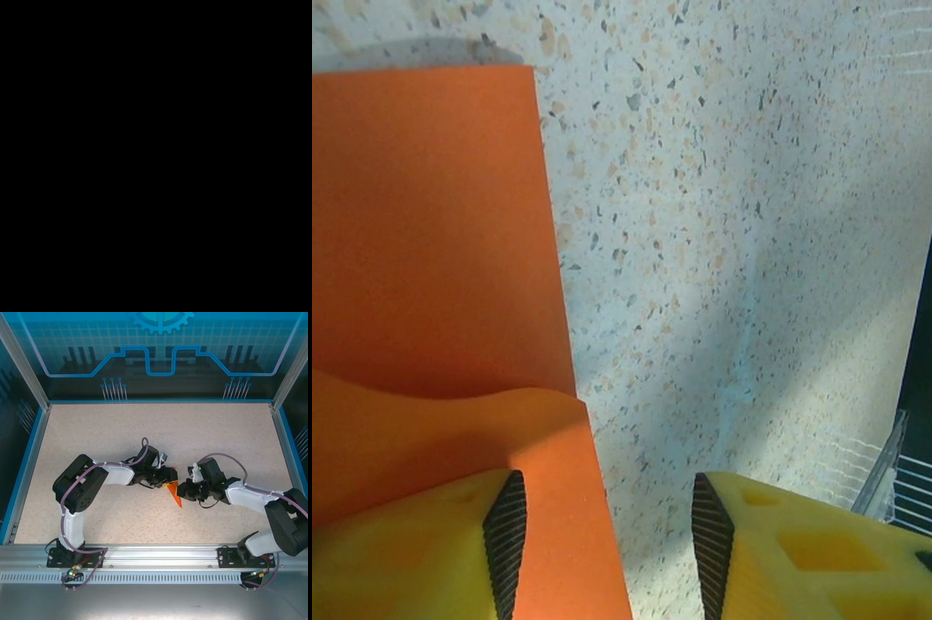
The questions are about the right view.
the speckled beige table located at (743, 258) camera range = 16.3 centimeters
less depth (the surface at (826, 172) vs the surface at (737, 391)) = the surface at (737, 391)
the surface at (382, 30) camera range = 6.3 centimeters
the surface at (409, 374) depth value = 7.4 centimeters
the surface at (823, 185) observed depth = 21.0 centimeters
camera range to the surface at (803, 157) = 18.6 centimeters
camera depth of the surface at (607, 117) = 9.9 centimeters
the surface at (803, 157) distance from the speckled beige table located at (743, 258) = 5.3 centimeters
